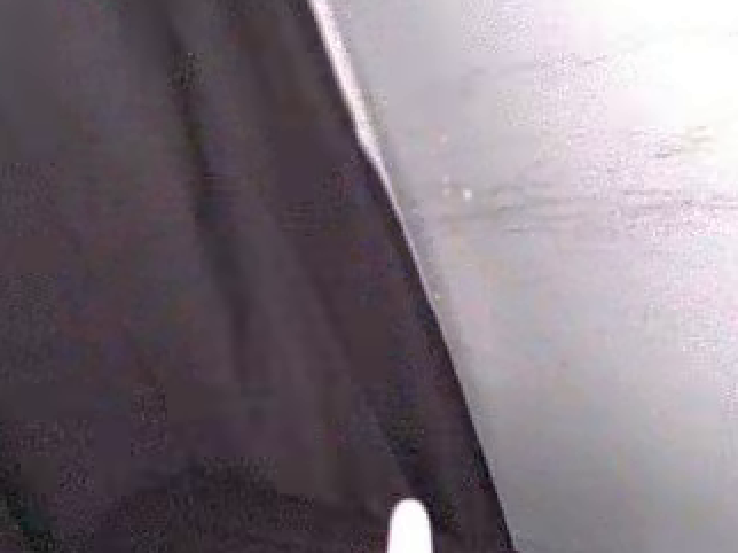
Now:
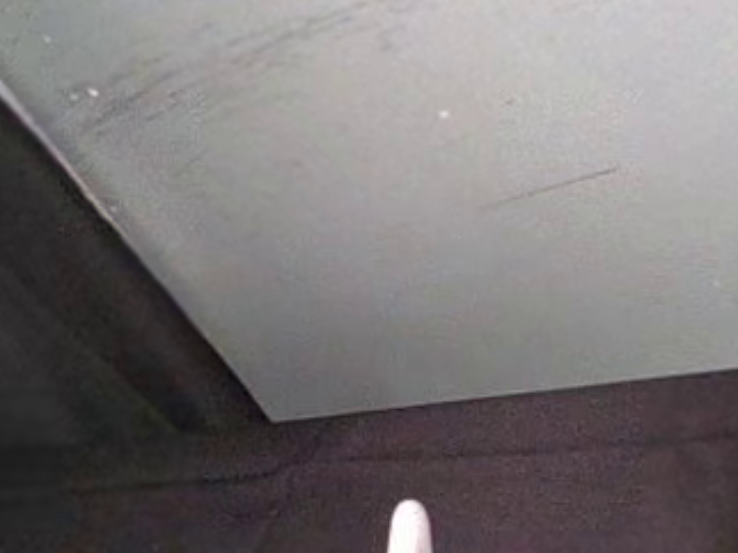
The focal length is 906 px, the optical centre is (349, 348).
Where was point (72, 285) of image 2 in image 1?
[380, 356]
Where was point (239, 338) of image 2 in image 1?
[510, 448]
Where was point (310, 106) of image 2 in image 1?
[682, 270]
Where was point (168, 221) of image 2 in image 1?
[487, 325]
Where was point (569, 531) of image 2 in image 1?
out of view
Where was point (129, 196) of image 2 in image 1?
[459, 291]
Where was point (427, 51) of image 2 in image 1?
out of view
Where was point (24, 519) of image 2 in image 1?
out of view
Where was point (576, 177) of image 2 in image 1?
out of view
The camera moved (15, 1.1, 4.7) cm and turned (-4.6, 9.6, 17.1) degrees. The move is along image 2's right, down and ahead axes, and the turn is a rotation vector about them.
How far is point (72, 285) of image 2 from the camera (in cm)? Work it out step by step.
Same point in image 1: (380, 356)
Lens distortion: small
Corrected for the turn = (380, 356) rotated by (4.6, -9.6, -17.1) degrees = (220, 297)
Disparity in x = 220 − 72 = 148 px
Pixels from centre = 220 − 349 = -129 px
Depth = (focal length × move right − pixels from centre × move ahead) ÷ disparity = (906 × 15 − (-129) × 4.7) ÷ 148 = (13590 − (-606.3)) ÷ 148 = 14196.3 ÷ 148 = 95.9 cm
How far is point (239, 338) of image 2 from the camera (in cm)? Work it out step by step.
Same point in image 1: (510, 448)
Lens distortion: small
Corrected for the turn = (510, 448) rotated by (4.6, -9.6, -17.1) degrees = (369, 346)
Disparity in x = 369 − 239 = 130 px
Pixels from centre = 369 − 349 = 20 px
Depth = (focal length × move right − pixels from centre × move ahead) ÷ disparity = (906 × 15 − 20 × 4.7) ÷ 130 = (13590 − 94) ÷ 130 = 13496 ÷ 130 = 103.8 cm
